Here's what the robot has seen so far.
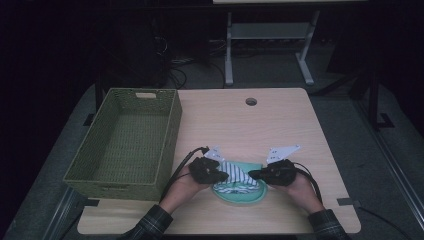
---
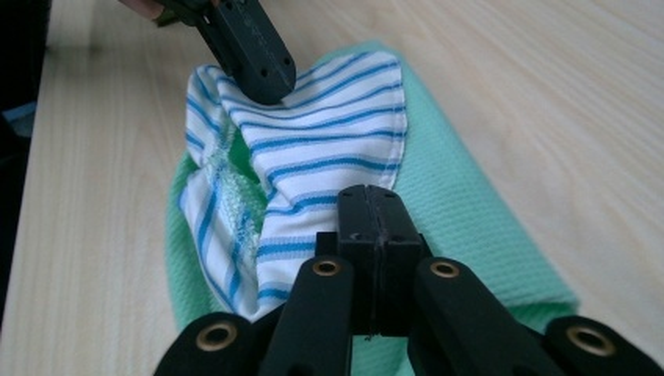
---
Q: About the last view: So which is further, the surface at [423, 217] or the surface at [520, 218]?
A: The surface at [520, 218].
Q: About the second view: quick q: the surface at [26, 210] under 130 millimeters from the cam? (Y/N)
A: N.
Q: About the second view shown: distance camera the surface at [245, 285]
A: 105 millimeters.
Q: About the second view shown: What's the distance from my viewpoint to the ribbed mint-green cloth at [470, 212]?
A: 109 millimeters.
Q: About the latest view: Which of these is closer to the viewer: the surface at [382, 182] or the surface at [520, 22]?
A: The surface at [382, 182].
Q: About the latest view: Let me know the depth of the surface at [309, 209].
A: 116 millimeters.
